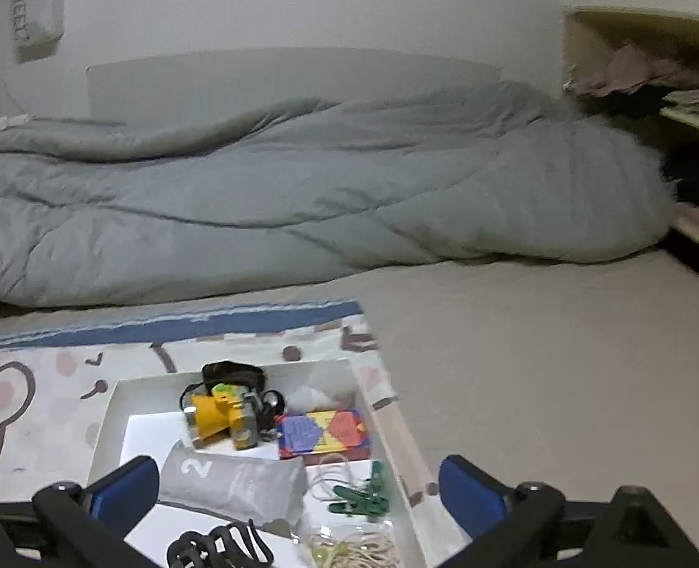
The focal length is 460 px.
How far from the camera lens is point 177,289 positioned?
714mm

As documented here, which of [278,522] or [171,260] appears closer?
[278,522]

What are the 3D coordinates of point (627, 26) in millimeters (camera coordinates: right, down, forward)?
(863, -815, 1045)

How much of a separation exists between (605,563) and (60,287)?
809 mm

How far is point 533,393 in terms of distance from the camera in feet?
1.778

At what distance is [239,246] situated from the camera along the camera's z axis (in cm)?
74.4

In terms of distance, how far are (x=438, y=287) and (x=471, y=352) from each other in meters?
0.186

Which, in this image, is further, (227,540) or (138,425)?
(138,425)

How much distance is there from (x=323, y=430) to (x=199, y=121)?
0.833 meters

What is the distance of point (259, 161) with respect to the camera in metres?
0.852

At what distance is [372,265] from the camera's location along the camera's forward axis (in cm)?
82.1

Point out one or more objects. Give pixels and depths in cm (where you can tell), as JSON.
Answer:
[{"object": "white shallow tray", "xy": [145, 430], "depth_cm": 45.2}, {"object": "colourful card pack", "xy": [324, 433], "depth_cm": 44.3}, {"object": "yellow headlamp", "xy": [223, 415], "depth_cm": 44.0}, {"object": "black coiled hair clip", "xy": [220, 552]}]

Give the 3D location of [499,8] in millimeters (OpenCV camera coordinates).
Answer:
(470, -847, 1157)

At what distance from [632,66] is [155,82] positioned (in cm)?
132.2

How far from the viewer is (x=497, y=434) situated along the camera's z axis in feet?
1.579

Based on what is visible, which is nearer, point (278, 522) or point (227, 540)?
point (227, 540)

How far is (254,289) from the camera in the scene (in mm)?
752

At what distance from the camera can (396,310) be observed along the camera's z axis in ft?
2.317
